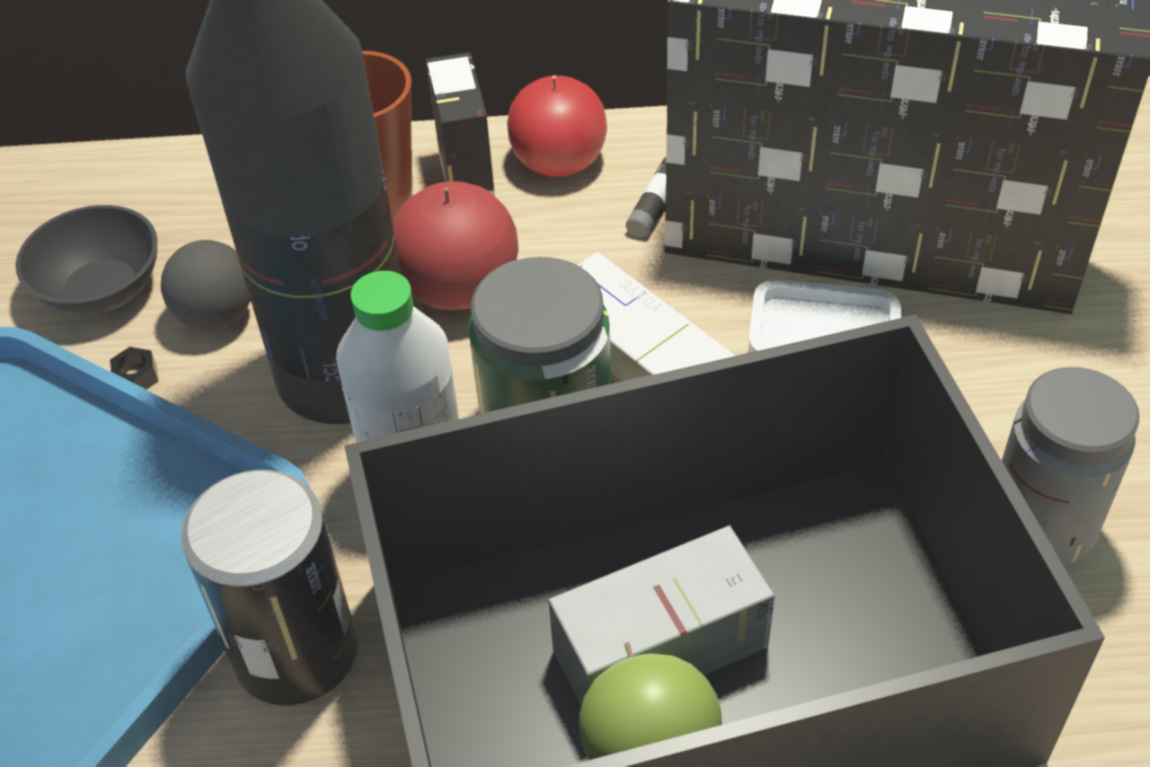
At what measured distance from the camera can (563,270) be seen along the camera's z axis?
815 mm

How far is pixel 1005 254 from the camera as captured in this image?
89.3 cm

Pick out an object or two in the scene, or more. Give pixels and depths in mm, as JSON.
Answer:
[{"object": "bowl", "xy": [88, 259], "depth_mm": 974}, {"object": "box", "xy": [460, 121], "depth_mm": 937}]

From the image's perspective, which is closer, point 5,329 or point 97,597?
point 97,597

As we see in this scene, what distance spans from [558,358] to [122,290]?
30.7 centimetres

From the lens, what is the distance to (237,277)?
905mm

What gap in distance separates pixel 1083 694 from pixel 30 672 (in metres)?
0.547

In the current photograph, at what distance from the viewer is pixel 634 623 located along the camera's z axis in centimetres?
72.1

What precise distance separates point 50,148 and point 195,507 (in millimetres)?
474

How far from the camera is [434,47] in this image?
1.214 meters

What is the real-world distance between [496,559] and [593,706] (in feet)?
0.498

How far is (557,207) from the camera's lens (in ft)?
3.277

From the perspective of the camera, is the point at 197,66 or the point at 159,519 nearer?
the point at 197,66

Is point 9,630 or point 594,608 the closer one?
point 594,608

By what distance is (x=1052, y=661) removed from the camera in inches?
25.07

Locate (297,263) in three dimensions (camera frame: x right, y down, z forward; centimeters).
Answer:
(-14.7, -6.4, 77.8)

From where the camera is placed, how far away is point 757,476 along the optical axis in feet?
2.689

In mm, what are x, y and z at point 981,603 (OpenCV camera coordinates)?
(206, 111, 743)
